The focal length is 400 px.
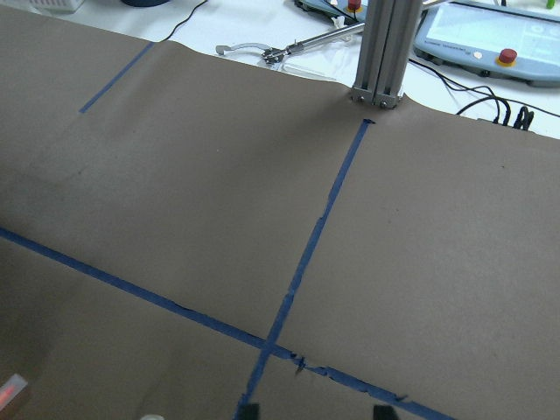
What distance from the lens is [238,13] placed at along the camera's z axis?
93.9 cm

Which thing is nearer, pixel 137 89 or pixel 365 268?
pixel 365 268

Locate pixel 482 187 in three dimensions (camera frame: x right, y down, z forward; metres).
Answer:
(0.247, -0.026, 0.496)

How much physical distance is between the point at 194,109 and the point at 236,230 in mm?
225

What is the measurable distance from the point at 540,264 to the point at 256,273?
30.6 cm

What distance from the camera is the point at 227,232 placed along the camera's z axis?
0.472 metres

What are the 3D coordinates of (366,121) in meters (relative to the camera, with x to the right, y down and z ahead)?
(0.120, -0.123, 0.569)

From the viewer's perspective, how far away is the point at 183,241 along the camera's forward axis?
46.6cm

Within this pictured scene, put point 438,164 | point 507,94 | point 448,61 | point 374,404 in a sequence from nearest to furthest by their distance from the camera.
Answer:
point 374,404 → point 438,164 → point 507,94 → point 448,61

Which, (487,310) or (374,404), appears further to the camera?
(487,310)

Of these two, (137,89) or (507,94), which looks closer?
(137,89)

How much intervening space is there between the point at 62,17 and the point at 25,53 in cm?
31.7

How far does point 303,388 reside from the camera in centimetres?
37.1

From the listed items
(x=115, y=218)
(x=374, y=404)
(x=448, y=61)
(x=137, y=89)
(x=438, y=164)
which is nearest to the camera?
(x=374, y=404)

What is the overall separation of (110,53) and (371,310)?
0.595m

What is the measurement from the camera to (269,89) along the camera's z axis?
0.617 meters

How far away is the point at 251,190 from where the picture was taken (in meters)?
0.506

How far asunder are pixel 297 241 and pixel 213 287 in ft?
0.348

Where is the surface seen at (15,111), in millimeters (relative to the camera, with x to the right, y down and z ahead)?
(-400, -146, 607)

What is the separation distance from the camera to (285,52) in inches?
31.89

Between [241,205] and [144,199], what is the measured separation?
122mm

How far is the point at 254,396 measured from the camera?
36.8 centimetres

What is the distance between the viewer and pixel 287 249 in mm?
456
